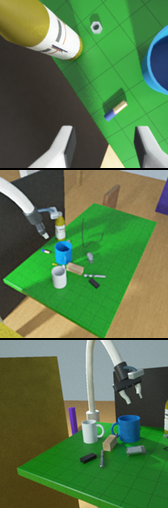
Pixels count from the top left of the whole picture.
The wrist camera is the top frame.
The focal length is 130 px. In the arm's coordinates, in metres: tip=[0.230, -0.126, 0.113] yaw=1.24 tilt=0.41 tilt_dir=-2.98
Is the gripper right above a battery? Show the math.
Battery: at (115, 110)
Where the gripper would land: (118, 106)
Offset right in the picture ~ -0.005 m
Offset up in the picture ~ -0.006 m
Picture right, in the arm's axes = (cos(yaw), sin(yaw)) = (cos(1.24), sin(1.24)) = (0.325, 0.946)
Picture up, in the arm's axes = (-sin(yaw), cos(yaw)) = (-0.946, 0.325)
Move = offset right * picture right + offset up * picture up = -0.005 * (0.325, 0.946) + (-0.006) * (-0.946, 0.325) = (0.004, -0.007) m
Goal = tip + move = (0.230, -0.126) + (0.004, -0.007) = (0.234, -0.133) m
Distance to move = sqrt(0.004**2 + (-0.007)**2) = 0.008 m
Lined up (within 0.02 m)? 0.008 < 0.02, so yes
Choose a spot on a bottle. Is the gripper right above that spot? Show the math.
Bottle: at (16, 16)
Where the gripper would land: (118, 106)
Offset right in the picture ~ -0.087 m
Offset up in the picture ~ 0.112 m
Picture right, in the arm's axes = (cos(yaw), sin(yaw)) = (cos(1.24), sin(1.24)) = (0.325, 0.946)
Picture up, in the arm's axes = (-sin(yaw), cos(yaw)) = (-0.946, 0.325)
Move = offset right * picture right + offset up * picture up = -0.087 * (0.325, 0.946) + 0.112 * (-0.946, 0.325) = (-0.134, -0.046) m
Goal = tip + move = (0.230, -0.126) + (-0.134, -0.046) = (0.096, -0.172) m
Distance to move = sqrt((-0.134)**2 + (-0.046)**2) = 0.142 m
Lined up (within 0.02 m)? 0.142 >= 0.02, so no
